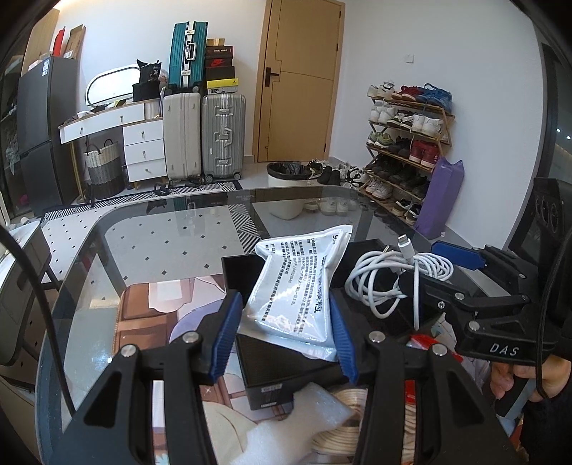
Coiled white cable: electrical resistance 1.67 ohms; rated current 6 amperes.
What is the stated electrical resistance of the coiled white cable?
1.67 ohms
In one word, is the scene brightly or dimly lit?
Brightly
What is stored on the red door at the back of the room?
The door is not red; it is light brown, and nothing appears to be stored on it.
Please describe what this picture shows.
Black robotic grippers are positioned over a glass-topped table, where a silvery packet and a coiled white cable are at a black box, in a room with suitcases, a shoe rack and a door in the background.
Pixel (352, 261) to the point at (142, 322), how far?
A string stretched from pixel (352, 261) to the point at (142, 322) would measure 246 mm.
hey which is further back, the point at (142, 322) or pixel (460, 138)
Of the two, the point at (142, 322) and pixel (460, 138), the farther is pixel (460, 138).
